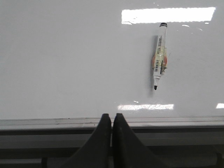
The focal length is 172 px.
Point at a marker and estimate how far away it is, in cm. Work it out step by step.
Position in the image: (159, 55)
Edge pixels: (159, 80), (159, 25)
Size in the image = 80 − 25 = 55 px
Actual size ≈ 11.3 cm
Depth = focal length × actual size ÷ size in the image = 172 × 11.3 ÷ 55 = 35.3 cm
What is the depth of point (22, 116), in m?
0.319
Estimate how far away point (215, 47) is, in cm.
37.3
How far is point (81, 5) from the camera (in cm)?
38.4
